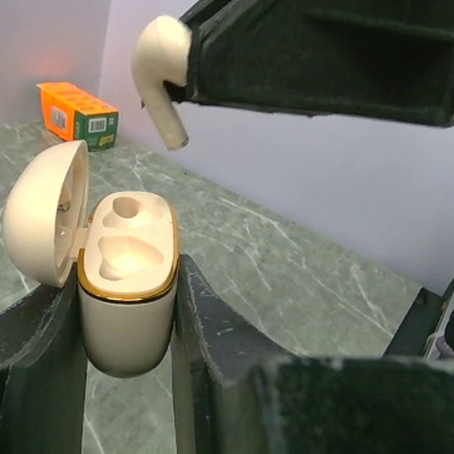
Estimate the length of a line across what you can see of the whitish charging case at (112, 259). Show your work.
True size ~ 5.0 cm
Edge pixels: (33, 160), (169, 331)
Apparent size = sqrt((169 - 33)**2 + (331 - 160)**2) = 218 px
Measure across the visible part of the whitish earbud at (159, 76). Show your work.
True size ~ 2.6 cm
Edge pixels: (158, 130), (162, 16)
Apparent size = sqrt((162 - 158)**2 + (130 - 16)**2) = 114 px
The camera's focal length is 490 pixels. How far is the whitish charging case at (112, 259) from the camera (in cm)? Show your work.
Depth = focal length * true size / apparent size = 490 * 5.0 / 218 = 11.2 cm
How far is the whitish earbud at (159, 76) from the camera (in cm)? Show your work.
Depth = focal length * true size / apparent size = 490 * 2.6 / 114 = 11.2 cm
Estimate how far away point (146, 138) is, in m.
0.960
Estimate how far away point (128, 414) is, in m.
0.400
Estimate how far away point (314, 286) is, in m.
0.612
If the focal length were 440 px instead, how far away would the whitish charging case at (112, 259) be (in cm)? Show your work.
Depth = focal length * true size / apparent size = 440 * 5.0 / 218 = 10.1 cm
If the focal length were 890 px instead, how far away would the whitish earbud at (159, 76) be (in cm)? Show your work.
Depth = focal length * true size / apparent size = 890 * 2.6 / 114 = 20.3 cm
